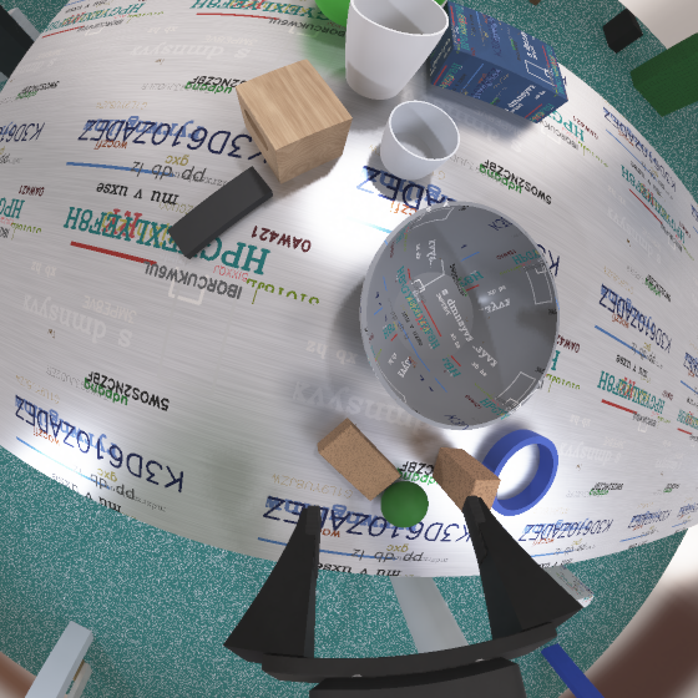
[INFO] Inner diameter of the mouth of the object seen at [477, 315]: 14.5 cm
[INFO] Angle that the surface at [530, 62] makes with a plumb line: 90°
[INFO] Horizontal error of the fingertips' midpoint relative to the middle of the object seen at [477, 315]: 11.0 cm
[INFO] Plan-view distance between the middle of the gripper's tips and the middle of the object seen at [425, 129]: 23.4 cm
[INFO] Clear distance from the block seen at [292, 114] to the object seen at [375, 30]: 4.0 cm
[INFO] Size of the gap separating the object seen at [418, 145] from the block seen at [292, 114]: 2.9 cm
